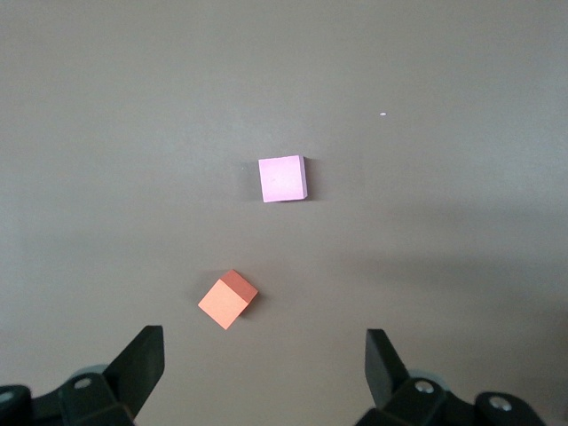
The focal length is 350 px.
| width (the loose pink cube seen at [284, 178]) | 66 mm |
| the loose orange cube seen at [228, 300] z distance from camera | 532 mm |
